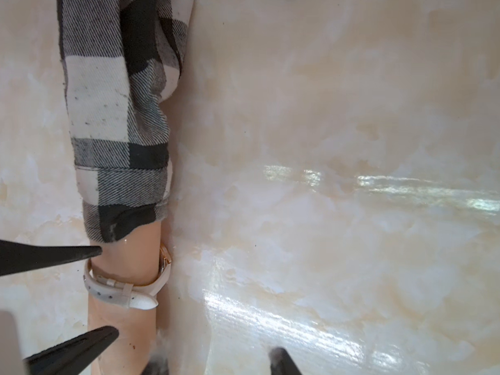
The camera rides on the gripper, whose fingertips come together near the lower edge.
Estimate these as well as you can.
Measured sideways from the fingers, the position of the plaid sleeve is 4.8 cm left.
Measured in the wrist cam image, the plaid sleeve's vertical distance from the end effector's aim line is 11.1 cm up.
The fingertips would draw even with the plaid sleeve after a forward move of 10.8 cm.
